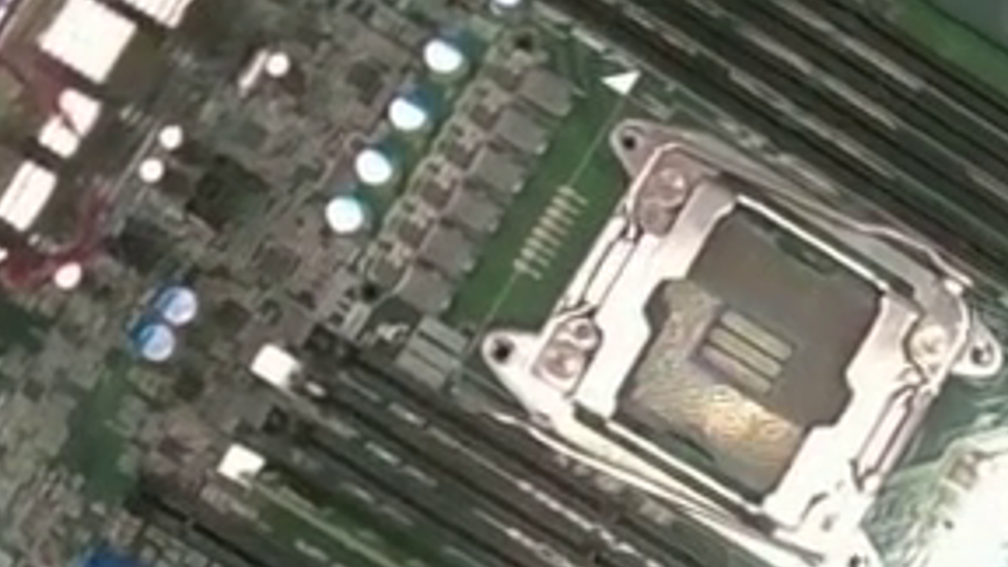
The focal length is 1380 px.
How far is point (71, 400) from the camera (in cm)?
30.9
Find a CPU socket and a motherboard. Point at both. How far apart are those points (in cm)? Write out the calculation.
CPU socket: at (750, 348), depth: about 31.5 cm
Motherboard: at (617, 372), depth: about 31.0 cm
Difference in the image plane: about 3.1 cm
Depth difference = 31.5 - 31.0 = 0.5 cm
Total distance = sqrt(difference in the image plane^2 + depth difference^2) = sqrt(3.1^2 + 0.5^2) = 3.1 cm
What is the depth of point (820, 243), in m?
0.313
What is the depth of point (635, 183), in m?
0.312
